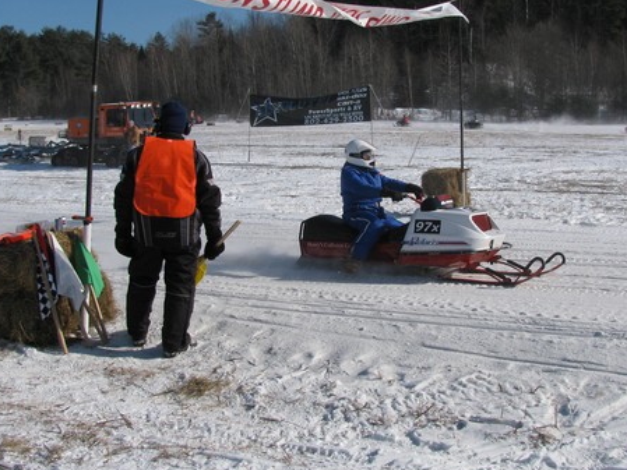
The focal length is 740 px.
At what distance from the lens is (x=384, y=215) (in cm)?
781

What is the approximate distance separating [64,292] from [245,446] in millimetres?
2140

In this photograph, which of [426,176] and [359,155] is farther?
[426,176]

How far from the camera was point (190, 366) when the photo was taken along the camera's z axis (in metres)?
5.05

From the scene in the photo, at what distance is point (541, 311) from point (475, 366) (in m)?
1.45

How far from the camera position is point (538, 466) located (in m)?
3.47

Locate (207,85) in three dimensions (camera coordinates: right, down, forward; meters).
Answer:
(-11.36, -16.01, 79.04)

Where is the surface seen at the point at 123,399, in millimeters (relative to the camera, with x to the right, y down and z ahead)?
(-1140, 989, 4479)

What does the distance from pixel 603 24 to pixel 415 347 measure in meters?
75.0

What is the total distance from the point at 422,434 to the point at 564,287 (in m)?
3.47

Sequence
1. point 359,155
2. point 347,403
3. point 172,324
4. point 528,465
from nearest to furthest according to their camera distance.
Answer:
point 528,465 < point 347,403 < point 172,324 < point 359,155

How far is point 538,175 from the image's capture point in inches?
763

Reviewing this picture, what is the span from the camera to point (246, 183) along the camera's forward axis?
1875 centimetres

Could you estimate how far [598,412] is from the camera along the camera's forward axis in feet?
13.2

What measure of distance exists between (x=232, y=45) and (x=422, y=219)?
76019 mm

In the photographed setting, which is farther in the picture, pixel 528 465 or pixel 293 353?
pixel 293 353

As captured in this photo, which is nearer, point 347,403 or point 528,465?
point 528,465

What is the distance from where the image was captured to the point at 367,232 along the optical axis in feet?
24.6

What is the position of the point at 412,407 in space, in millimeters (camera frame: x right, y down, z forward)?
(563, 982, 4189)

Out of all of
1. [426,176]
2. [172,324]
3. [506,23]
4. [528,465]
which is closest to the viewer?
[528,465]

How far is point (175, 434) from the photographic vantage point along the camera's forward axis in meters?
3.98

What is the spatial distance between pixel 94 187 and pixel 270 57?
193 feet

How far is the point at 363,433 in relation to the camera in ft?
12.9
